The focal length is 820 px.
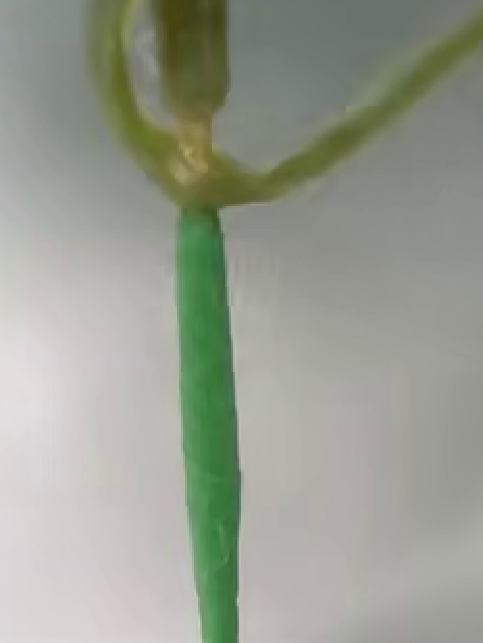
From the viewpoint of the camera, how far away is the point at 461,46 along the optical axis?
0.425ft

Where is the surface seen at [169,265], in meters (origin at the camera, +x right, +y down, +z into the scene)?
(-0.012, -0.010, 0.143)

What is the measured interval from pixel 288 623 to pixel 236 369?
55mm

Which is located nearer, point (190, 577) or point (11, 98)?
point (11, 98)

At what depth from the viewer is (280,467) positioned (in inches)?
5.97

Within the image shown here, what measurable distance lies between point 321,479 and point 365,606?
0.03 m

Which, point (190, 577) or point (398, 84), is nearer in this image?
point (398, 84)

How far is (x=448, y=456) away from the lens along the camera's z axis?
0.486ft

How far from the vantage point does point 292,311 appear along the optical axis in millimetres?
144

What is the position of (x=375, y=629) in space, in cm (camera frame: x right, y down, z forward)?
(2.7, 6.2, 15.9)

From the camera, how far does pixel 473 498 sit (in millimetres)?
150

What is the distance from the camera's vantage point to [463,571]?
6.07 inches

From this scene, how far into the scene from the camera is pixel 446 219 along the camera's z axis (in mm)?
137

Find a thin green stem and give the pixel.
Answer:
[213, 477]

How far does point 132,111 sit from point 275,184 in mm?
29

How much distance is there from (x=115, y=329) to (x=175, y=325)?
1.1 cm

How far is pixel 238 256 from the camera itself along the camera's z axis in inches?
5.58
